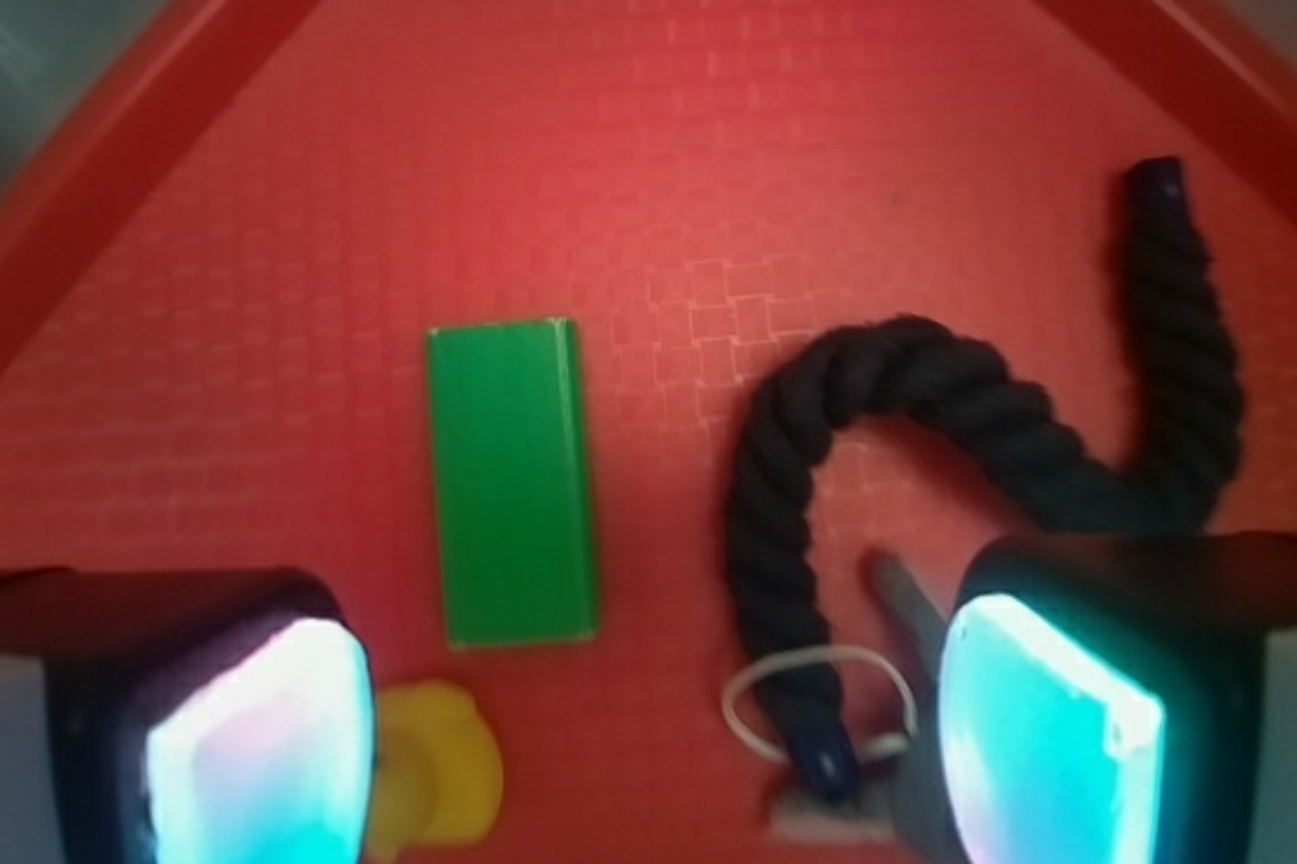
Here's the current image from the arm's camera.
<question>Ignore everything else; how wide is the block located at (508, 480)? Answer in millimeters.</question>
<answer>31 millimeters</answer>
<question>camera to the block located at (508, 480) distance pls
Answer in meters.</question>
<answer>0.151 meters</answer>
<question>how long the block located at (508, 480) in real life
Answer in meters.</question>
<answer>0.062 meters</answer>
